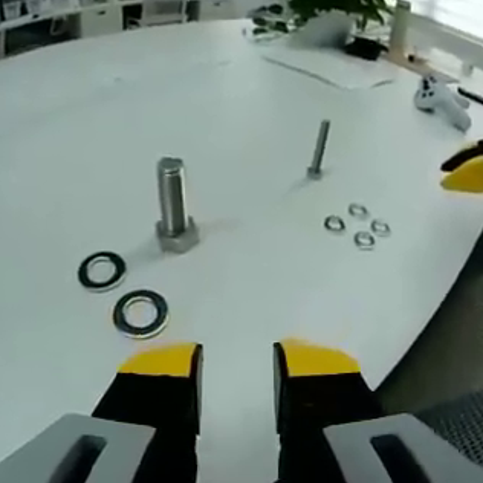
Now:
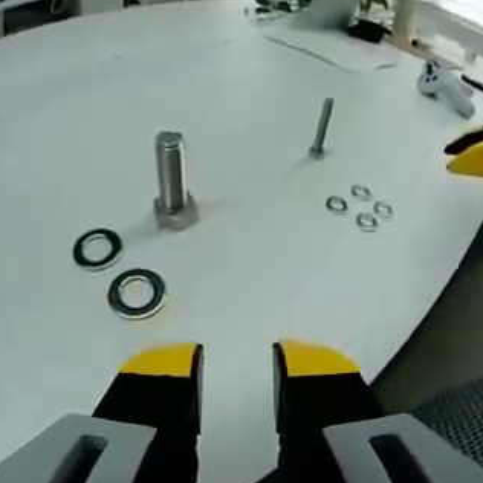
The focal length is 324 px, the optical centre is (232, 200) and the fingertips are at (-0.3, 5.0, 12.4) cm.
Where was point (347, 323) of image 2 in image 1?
[345, 337]
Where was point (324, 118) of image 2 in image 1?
[321, 139]
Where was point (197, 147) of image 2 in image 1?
[197, 170]
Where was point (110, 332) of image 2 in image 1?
[114, 350]
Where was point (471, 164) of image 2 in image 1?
[464, 180]
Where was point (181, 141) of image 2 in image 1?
[181, 167]
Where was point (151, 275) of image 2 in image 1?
[154, 296]
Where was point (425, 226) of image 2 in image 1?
[421, 243]
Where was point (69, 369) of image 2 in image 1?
[74, 385]
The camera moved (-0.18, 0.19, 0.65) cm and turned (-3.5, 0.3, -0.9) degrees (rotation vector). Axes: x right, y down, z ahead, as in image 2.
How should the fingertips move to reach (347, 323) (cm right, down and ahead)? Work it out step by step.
Match in image 1: (345, 337)
Lens distortion: too large to triangulate
Estimated depth ≈ 18.3 cm
Right of the camera ≈ 7.2 cm
Down from the camera ≈ 7.7 cm
Offset = (right, down, depth) - fingertips = (7.2, 7.7, 18.3) - (-0.3, 5.0, 12.4) = (7.5, 2.7, 5.9) cm
Would closing now pinch that exact spot? no
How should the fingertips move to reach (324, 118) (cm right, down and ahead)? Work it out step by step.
Match in image 1: (321, 139)
Lens distortion: small
Without the rotation = (321, 139) rotated by (3.5, -0.3, 0.9) degrees = (321, 120)
Disparity in x = 321 - 324 = -3 px, too small to triangulate
Estimated depth ≈ 28.7 cm
Right of the camera ≈ 8.6 cm
Down from the camera ≈ -7.6 cm
Offset = (right, down, depth) - fingertips = (8.6, -7.6, 28.7) - (-0.3, 5.0, 12.4) = (8.9, -12.6, 16.3) cm
Would closing now pinch that exact spot? no
